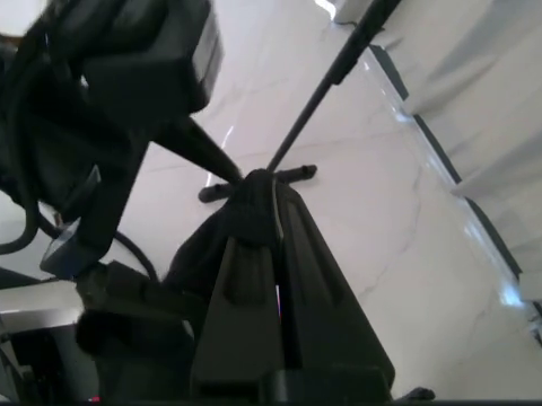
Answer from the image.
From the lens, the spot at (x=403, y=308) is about 44.6in away.
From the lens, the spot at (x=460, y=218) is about 54.7in away.
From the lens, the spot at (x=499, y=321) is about 48.6in away.
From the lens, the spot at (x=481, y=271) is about 51.4in away.
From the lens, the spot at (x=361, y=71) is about 62.6in away.
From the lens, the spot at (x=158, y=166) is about 41.4in away.
